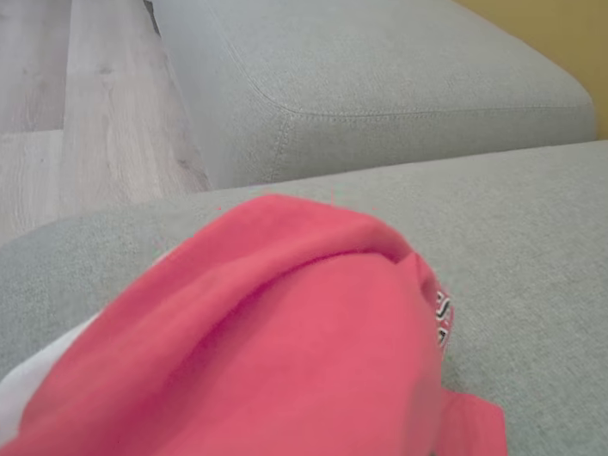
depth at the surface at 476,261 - 305 millimetres
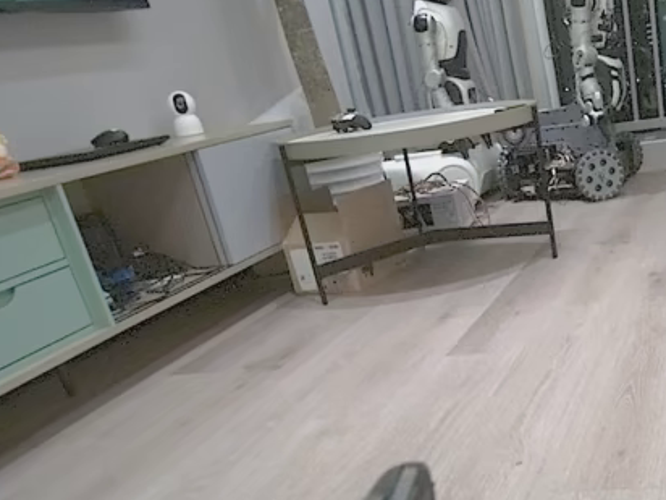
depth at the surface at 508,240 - 2837 millimetres
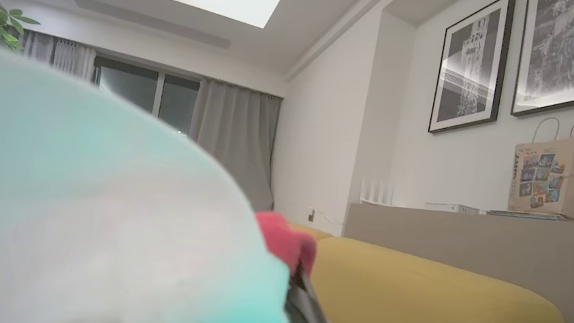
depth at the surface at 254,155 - 3923 millimetres
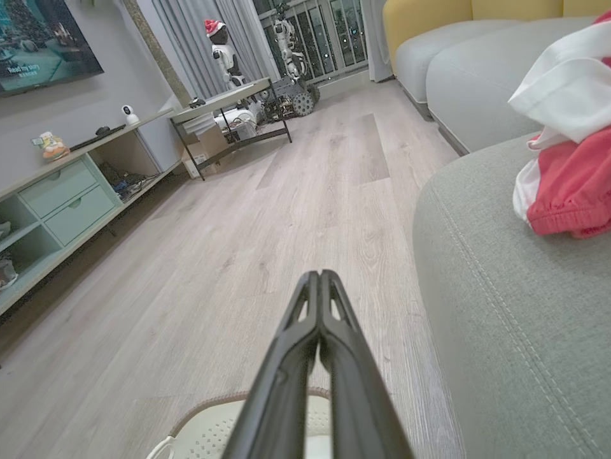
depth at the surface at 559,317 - 230 millimetres
